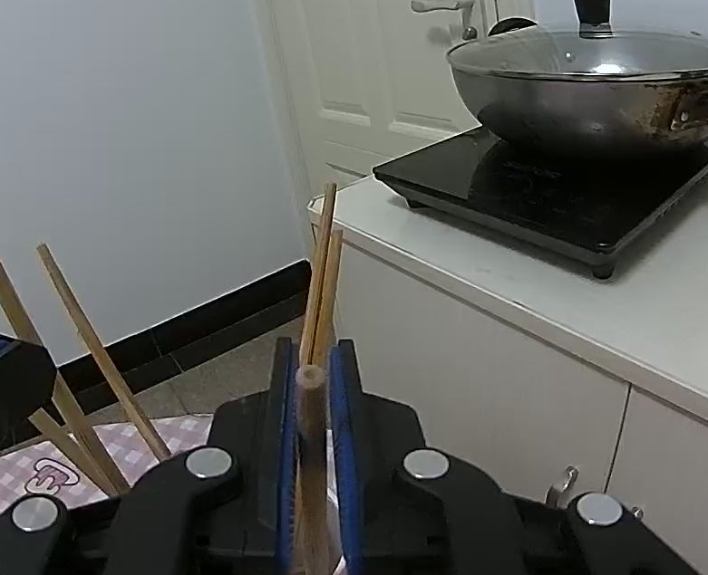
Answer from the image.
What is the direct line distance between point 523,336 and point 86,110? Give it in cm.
A straight line from point 523,336 to point 86,110 would be 138.0cm long.

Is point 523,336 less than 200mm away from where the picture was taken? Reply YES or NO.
NO.

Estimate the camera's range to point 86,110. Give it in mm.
Along the camera's viewing axis, point 86,110 is 1359mm out.

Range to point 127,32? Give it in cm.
In this image, the depth of point 127,32 is roughly 133.5cm.

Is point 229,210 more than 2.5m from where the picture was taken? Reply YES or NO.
NO.

